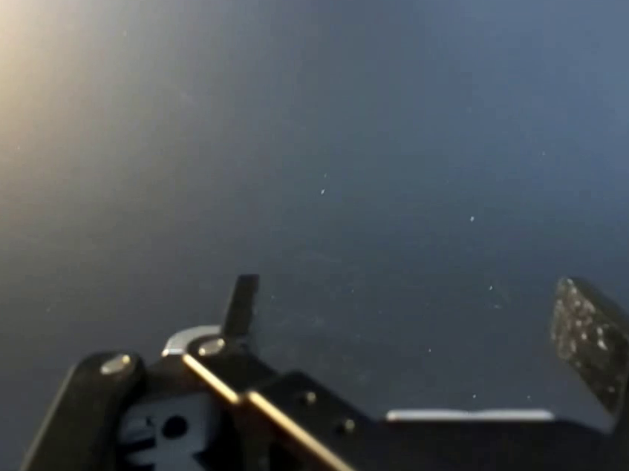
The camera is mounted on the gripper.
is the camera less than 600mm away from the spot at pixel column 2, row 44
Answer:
Yes.
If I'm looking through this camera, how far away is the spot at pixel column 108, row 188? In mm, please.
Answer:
428mm.
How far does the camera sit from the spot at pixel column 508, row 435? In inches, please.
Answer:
3.6in.
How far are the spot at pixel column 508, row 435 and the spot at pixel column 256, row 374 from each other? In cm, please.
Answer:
4.6cm.
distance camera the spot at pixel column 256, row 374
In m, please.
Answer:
0.104m.
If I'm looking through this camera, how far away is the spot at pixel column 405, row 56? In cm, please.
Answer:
41.8cm.
